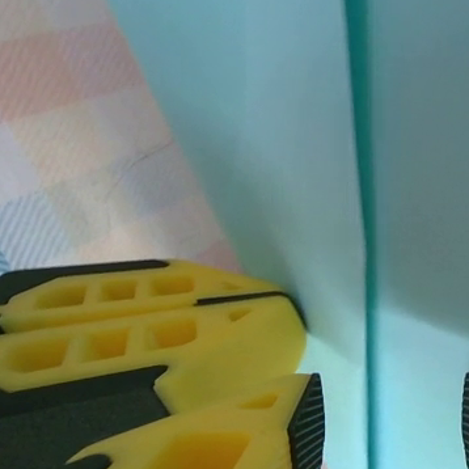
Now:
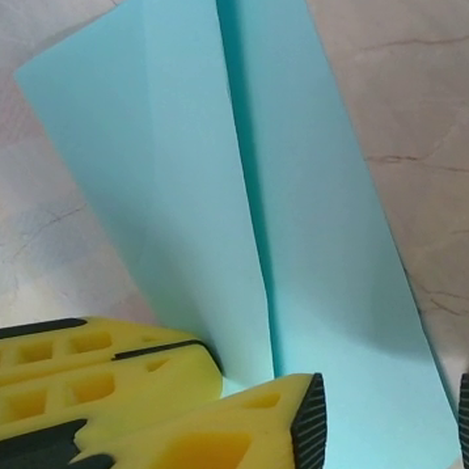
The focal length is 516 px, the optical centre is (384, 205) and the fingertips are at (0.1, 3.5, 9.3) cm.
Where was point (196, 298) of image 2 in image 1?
[287, 248]
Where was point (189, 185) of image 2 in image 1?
[283, 118]
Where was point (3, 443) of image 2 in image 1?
[83, 382]
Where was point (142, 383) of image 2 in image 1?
[223, 332]
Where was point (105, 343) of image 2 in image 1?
[187, 288]
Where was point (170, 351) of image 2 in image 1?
[254, 301]
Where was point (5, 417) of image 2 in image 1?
[87, 355]
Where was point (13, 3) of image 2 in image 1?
out of view
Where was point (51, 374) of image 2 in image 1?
[133, 314]
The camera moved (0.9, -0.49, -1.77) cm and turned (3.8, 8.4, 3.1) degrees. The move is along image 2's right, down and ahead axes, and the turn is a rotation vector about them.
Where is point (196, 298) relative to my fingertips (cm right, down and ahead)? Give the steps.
Match in image 1: (287, 248)
Lens distortion: small, but the shift is too small to rely on once the turn is undone
Depth ≈ 13.3 cm
Right of the camera = (x − centre x) × depth / focal length = (196 − 384) × 13.3 / 516 = -4.8 cm
Down from the camera = (y − centre y) × depth / focal length = (298 − 205) × 13.3 / 516 = 2.4 cm
Offset = (right, down, depth) − fingertips = (-4.8, 2.4, 13.3) − (0.1, 3.5, 9.3) = (-4.9, -1.1, 4.0) cm
Between the fingers? no
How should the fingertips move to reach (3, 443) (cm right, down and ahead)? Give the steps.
Match in image 1: (83, 382)
Lens distortion: small
Corrected for the turn = (83, 382) rotated by (-3.8, -8.4, -3.1) degrees = (-27, 463)
Shift in x = -27 − 3 = -30 px
Pixels from centre = -27 − 384 = -411 px
Depth = (focal length × move right − pixels from centre × move ahead) / shift = (516 × 0.9 − (-411) × (-1.77)) / (-30) = (464.4 − 727.47) / (-30) = -263.07 / (-30) = 8.8 cm
Right of the camera = (x − centre x) × depth / focal length = (3 − 384) × 8.8 / 516 = -6.5 cm
Down from the camera = (y − centre y) × depth / focal length = (443 − 205) × 8.8 / 516 = 4.1 cm
Offset = (right, down, depth) − fingertips = (-6.5, 4.1, 8.8) − (0.1, 3.5, 9.3) = (-6.6, 0.6, -0.5) cm
Between the fingers? no
